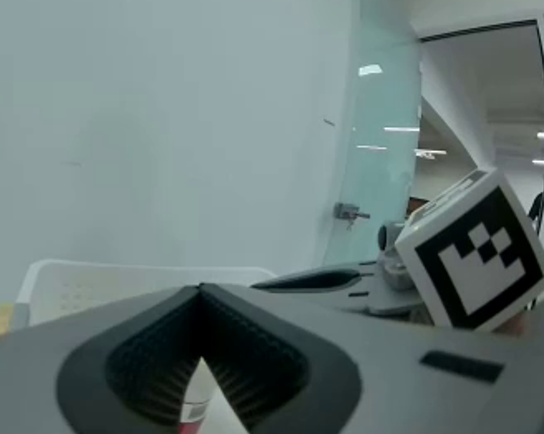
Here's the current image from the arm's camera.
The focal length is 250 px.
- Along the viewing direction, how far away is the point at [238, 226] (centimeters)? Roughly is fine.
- 102 cm
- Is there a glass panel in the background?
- Yes, there is.
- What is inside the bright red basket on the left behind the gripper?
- The basket is white, not red, and its contents can't be seen.
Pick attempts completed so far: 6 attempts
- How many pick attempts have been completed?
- 6 attempts
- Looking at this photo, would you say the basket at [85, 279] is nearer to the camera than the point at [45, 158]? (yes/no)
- yes
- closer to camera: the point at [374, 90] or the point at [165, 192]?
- the point at [165, 192]
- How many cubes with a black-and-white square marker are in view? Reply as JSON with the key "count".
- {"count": 1}
